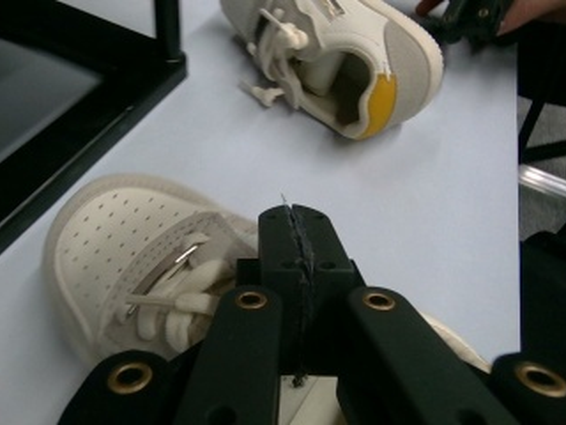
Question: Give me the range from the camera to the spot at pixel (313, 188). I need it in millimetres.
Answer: 217 millimetres

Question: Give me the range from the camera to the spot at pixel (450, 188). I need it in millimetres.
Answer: 237 millimetres

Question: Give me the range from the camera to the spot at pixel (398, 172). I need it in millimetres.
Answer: 236 millimetres

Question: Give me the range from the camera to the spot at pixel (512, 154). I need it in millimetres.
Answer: 266 millimetres

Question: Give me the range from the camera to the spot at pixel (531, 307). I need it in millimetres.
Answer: 287 millimetres

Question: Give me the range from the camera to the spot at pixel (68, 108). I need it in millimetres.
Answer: 202 millimetres

